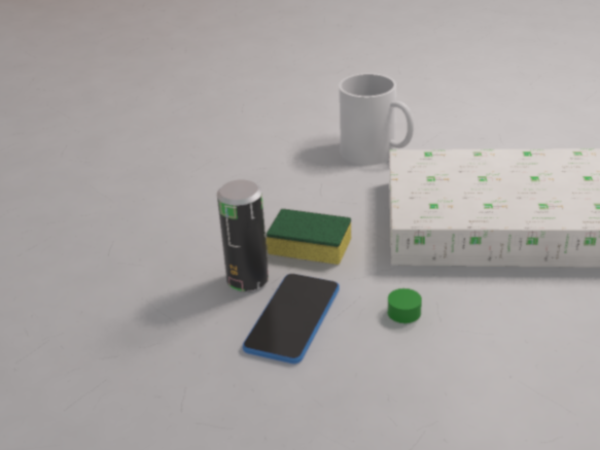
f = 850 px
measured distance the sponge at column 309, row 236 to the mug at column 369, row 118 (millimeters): 256
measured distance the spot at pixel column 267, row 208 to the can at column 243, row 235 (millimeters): 214
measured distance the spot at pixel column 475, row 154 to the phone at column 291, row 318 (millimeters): 387
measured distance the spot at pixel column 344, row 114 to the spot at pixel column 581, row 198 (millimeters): 367
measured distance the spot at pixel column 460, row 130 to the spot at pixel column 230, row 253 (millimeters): 530
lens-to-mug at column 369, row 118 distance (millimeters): 1242
